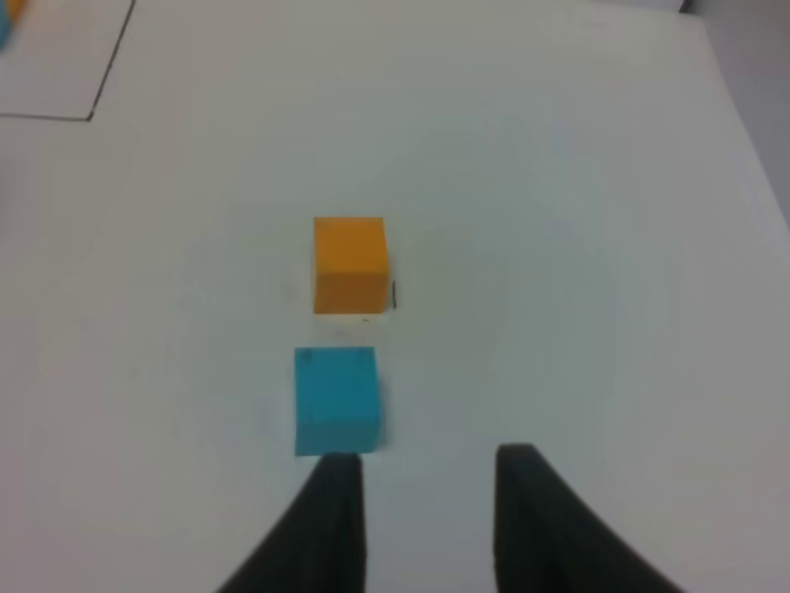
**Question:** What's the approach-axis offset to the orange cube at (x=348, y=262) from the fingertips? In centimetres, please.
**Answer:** Around 28.7 cm.

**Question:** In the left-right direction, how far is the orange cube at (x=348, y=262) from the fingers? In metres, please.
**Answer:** Left 0.020 m.

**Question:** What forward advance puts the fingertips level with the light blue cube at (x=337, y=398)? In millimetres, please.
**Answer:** Around 218 mm.

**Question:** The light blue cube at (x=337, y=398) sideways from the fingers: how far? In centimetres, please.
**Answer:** Left 2.5 cm.

